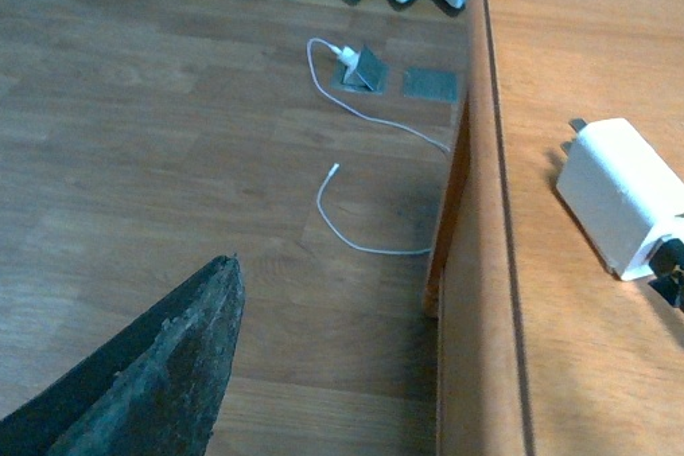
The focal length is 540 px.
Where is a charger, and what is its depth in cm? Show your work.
Location: (629, 202)
Opposite edges: (572, 143), (661, 243)
Size in pixels = √((661 - 572)² + (243 - 143)²) = 134 px
Actual size ≈ 4.8 cm
Depth = focal length × actual size / size in pixels = 540 × 4.8 / 134 = 19.3 cm
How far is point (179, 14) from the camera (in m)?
1.34
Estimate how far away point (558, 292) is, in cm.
18.6
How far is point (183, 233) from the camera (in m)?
0.84
